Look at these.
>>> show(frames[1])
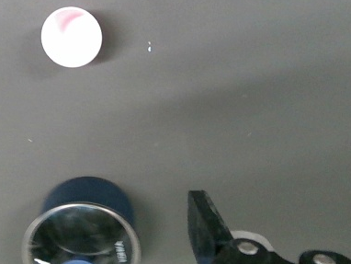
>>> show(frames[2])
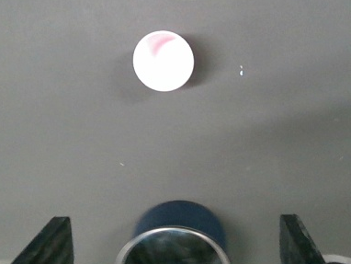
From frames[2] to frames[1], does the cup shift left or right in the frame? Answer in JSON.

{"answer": "left"}

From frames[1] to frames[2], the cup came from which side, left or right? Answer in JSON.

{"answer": "left"}

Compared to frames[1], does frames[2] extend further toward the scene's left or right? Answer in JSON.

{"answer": "left"}

